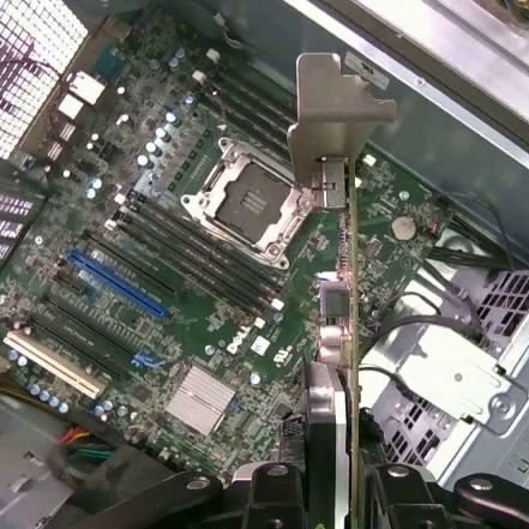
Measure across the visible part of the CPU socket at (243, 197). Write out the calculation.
Real size ≈ 8.4 cm
Endpoints: (209, 174), (297, 232)
Size in the image = √((297 − 209)² + (232 − 174)²) = 105 px
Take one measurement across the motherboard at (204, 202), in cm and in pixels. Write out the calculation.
Real size ≈ 31.1 cm
Endpoints: (107, 424), (261, 75)
Size in the image = √((261 − 107)² + (424 − 75)²) = 381 px
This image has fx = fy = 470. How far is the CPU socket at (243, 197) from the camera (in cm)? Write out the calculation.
Depth = focal length × real size ÷ size in the image = 470 × 8.4 ÷ 105 = 37.6 cm
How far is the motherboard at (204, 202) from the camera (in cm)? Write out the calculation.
Depth = focal length × real size ÷ size in the image = 470 × 31.1 ÷ 381 = 38.4 cm
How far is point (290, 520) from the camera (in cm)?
8.4
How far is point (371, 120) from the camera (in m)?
0.12
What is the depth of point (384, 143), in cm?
36.6
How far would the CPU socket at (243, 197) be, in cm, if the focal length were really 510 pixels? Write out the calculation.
Depth = focal length × real size ÷ size in the image = 510 × 8.4 ÷ 105 = 40.8 cm
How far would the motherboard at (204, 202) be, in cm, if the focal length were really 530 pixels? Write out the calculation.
Depth = focal length × real size ÷ size in the image = 530 × 31.1 ÷ 381 = 43.3 cm
